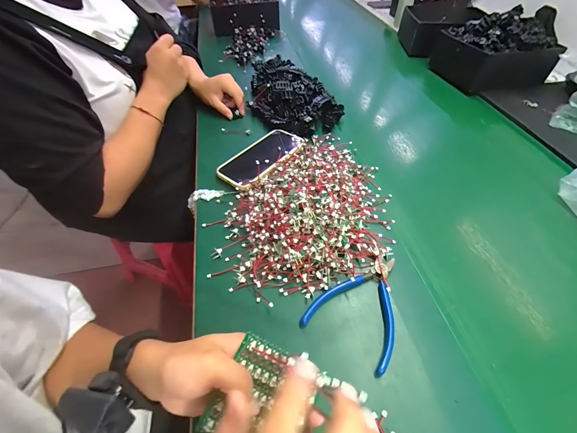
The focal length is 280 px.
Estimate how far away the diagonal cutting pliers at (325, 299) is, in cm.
34.1
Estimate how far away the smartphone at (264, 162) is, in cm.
51.3
